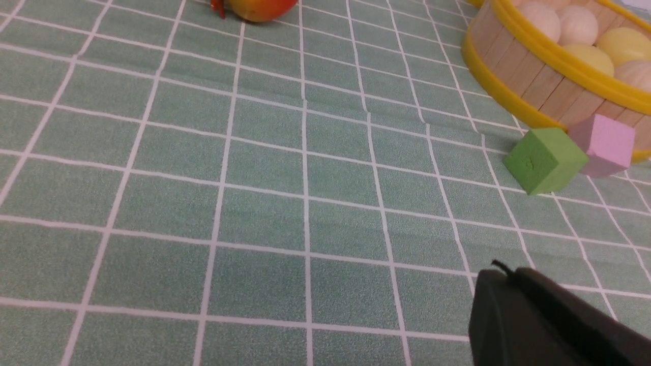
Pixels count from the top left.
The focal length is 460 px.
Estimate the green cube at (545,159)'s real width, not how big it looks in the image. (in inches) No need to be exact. approximately 2 in
